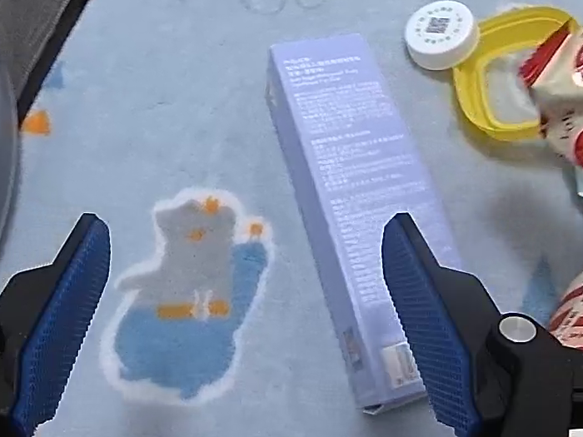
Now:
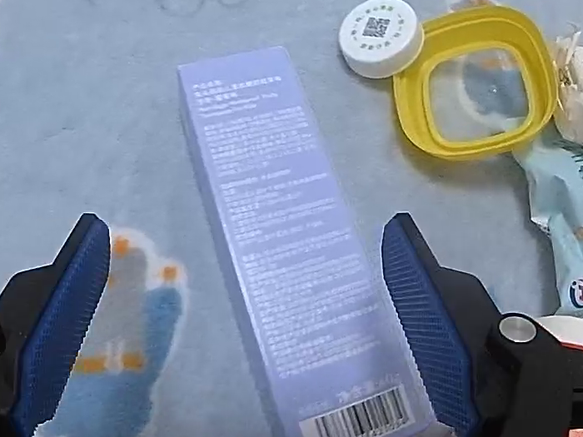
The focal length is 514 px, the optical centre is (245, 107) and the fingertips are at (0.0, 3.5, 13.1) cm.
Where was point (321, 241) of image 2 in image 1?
[401, 190]
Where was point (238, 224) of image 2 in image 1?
[327, 173]
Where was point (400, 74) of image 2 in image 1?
[459, 66]
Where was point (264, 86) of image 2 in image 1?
[346, 63]
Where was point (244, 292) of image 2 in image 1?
[332, 233]
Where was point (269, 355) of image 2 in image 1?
[355, 288]
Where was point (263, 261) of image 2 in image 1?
[349, 205]
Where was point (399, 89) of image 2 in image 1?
[459, 78]
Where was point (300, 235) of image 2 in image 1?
[381, 184]
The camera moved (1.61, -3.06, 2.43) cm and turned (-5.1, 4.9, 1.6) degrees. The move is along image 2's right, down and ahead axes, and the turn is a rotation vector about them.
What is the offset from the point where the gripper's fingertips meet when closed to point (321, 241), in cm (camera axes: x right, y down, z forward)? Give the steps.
Same point in image 1: (401, 190)
Lens distortion: small
Without the rotation = (401, 190) rotated by (5.1, -4.9, -1.6) degrees = (354, 139)
Disparity in y = 139 - 241 = -102 px
Pixels from centre = 139 - 107 = 32 px
Depth = (focal length * move down - pixels from centre * move ahead) / disparity = (514 * (-3.06) - 32 * 2.43) / (-102) = (-1572.84 - 77.76) / (-102) = -1650.6 / (-102) = 16.2 cm
Right of the camera: about 2.5 cm
Down from the camera: about 4.4 cm
From the fingertips = (right, down, depth) - fingertips = (2.5, 4.4, 16.2) - (0.0, 3.5, 13.1) = (2.5, 0.9, 3.1) cm
Between the fingers? no
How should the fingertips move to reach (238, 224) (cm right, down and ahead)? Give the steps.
Same point in image 1: (327, 173)
Lens distortion: small
Without the rotation = (327, 173) rotated by (5.1, -4.9, -1.6) degrees = (283, 125)
Disparity in y = 125 - 224 = -99 px
Pixels from centre = 125 - 107 = 18 px
Depth = (focal length * move down - pixels from centre * move ahead) / disparity = (514 * (-3.06) - 18 * 2.43) / (-99) = (-1572.84 - 43.74) / (-99) = -1616.58 / (-99) = 16.3 cm
Right of the camera = (x - centre x) * depth / focal length = (238 - 245) * 16.3 / 514 = -0.2 cm
Down from the camera = (y - centre y) * depth / focal length = (224 - 107) * 16.3 / 514 = 3.7 cm
From the fingertips = (right, down, depth) - fingertips = (-0.2, 3.7, 16.3) - (0.0, 3.5, 13.1) = (-0.2, 0.2, 3.2) cm
Between the fingers? no
